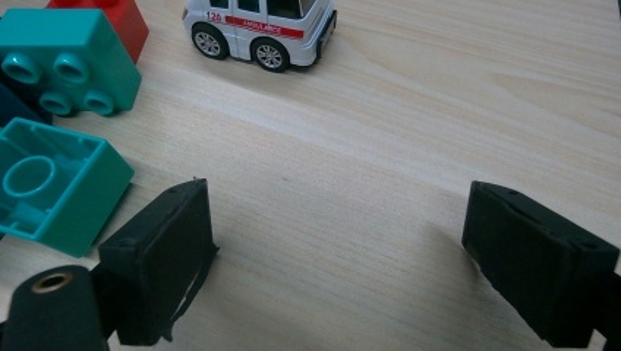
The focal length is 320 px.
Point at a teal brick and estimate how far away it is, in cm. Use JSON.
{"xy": [65, 171], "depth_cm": 9.2}
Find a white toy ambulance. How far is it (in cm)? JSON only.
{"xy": [274, 32], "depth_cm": 12.5}
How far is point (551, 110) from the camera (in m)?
0.132
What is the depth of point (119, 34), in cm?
12.9
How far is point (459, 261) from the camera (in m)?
0.101
